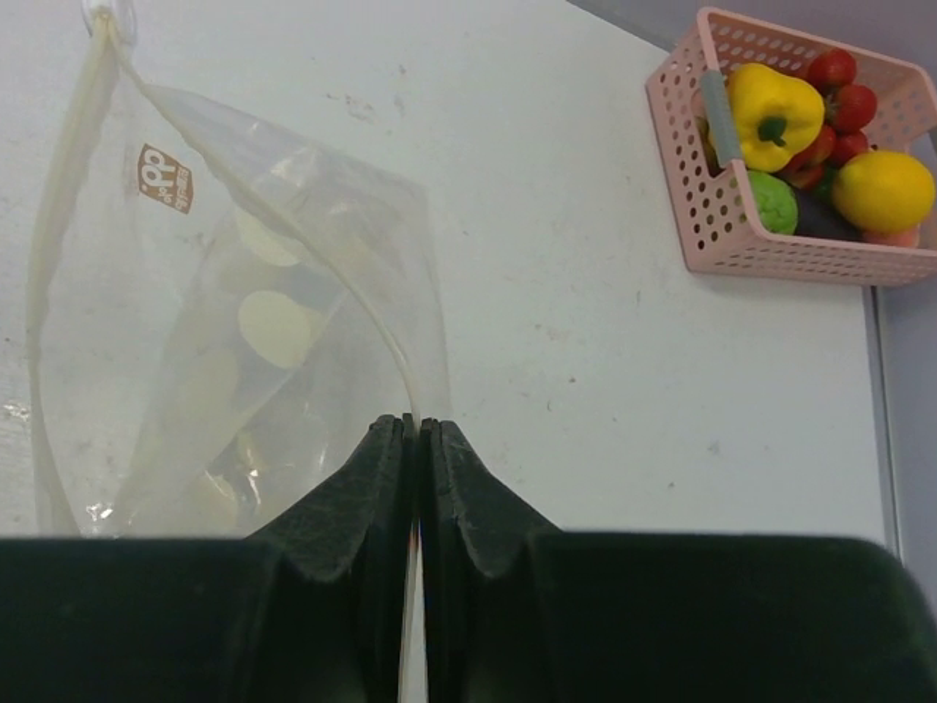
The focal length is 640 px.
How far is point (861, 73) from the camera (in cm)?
60.2
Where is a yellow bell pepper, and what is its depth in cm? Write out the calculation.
Location: (775, 101)
Opposite edges: (767, 66), (790, 158)
Apparent size = √((790 − 767)² + (158 − 66)²) = 95 px
Real size ≈ 7.1 cm
Depth = focal length × real size / apparent size = 640 × 7.1 / 95 = 47.8 cm
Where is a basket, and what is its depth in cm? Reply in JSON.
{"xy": [731, 245], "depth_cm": 48.6}
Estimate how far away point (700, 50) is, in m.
0.509
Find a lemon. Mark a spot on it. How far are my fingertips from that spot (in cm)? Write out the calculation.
Where the fingertips would meet: pixel (414, 428), depth ≈ 14.9 cm
Lemon: pixel (882, 183), depth ≈ 51.3 cm
Ahead = object depth − fingertip depth = 51.3 − 14.9 = 36.4 cm
Right of the fingertips ≈ 37.5 cm
Down from the fingertips ≈ -15.4 cm
Distance = √(ahead² + right² + down²) = √(36.4² + 37.5² + (-15.4)²) = 54.5 cm
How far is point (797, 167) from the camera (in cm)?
53.7
